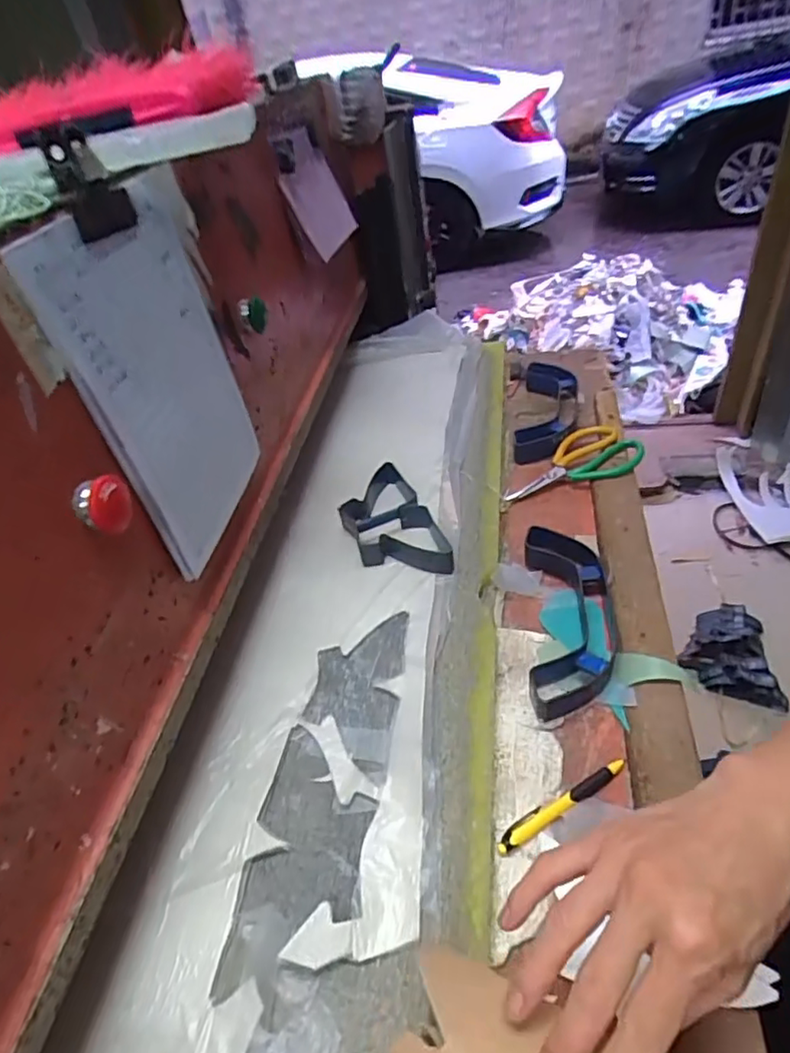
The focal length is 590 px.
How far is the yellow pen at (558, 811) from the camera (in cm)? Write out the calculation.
Opposite edges: (498, 849), (624, 760)
Actual size across the view ≈ 12.6 cm
Size in the image = √((624 - 498)² + (849 - 760)²) = 154 px
Distance = focal length · actual size / size in the image = 590 · 12.6 / 154 = 48.3 cm
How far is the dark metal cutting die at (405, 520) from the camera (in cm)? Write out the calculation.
Opposite edges: (381, 465), (451, 574)
Actual size across the view ≈ 15.7 cm
Size in the image = √((451 - 381)² + (574 - 465)²) = 130 px
Distance = focal length · actual size / size in the image = 590 · 15.7 / 130 = 71.3 cm
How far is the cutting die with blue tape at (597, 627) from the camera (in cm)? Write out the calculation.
Opposite edges: (543, 527), (549, 722)
Actual size across the view ≈ 20.1 cm
Size in the image = √((549 - 543)² + (722 - 527)²) = 195 px
Distance = focal length · actual size / size in the image = 590 · 20.1 / 195 = 60.8 cm
